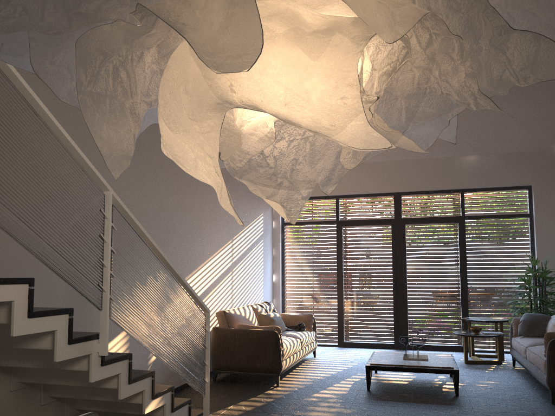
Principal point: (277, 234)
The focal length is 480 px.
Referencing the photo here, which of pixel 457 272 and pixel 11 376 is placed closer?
pixel 11 376

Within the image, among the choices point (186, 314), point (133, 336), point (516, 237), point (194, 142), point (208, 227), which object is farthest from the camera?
point (516, 237)

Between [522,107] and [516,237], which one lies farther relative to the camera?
[516,237]

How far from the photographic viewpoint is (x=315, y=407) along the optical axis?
4.96 m

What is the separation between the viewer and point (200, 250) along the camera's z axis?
634cm

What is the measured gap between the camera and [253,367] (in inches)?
234

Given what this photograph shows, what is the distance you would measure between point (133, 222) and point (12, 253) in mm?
965

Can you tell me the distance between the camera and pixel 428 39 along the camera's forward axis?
31.1 inches

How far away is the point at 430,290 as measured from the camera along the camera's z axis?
8.80 metres

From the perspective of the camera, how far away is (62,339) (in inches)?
103

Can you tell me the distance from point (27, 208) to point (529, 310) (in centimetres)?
831

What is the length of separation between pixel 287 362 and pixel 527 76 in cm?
586

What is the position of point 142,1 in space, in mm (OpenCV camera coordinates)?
(-199, -344, 708)

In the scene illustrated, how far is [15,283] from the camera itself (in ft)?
7.55

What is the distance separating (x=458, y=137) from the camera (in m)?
7.24

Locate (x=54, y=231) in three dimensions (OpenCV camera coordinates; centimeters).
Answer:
(-116, -2, 250)

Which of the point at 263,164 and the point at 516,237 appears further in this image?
the point at 516,237

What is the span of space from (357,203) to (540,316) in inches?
148

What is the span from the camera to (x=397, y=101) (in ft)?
3.38

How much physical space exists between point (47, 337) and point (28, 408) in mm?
1237

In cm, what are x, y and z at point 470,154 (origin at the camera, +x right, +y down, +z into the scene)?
(330, -138, 822)

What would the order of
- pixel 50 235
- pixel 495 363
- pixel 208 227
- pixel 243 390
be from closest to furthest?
pixel 50 235, pixel 243 390, pixel 208 227, pixel 495 363

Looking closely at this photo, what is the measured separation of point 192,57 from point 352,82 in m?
0.24
